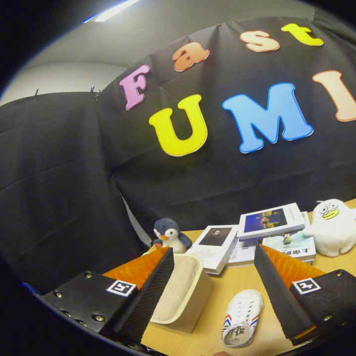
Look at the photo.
Is the separation between the white duck plush at pixel (333, 226) and the camera under 10 cm? No
Distance of the small penguin plush at pixel (169, 235) from the lens? (Unit: cm) Digits only. 60.9
I'd like to know the distance between the spot at pixel (152, 200) and the small penguin plush at pixel (169, 235). (Unit: cm) Digits only. 52.3
Which of these two is further from the camera: the spot at pixel (119, 192), the spot at pixel (152, 200)? spot at pixel (119, 192)
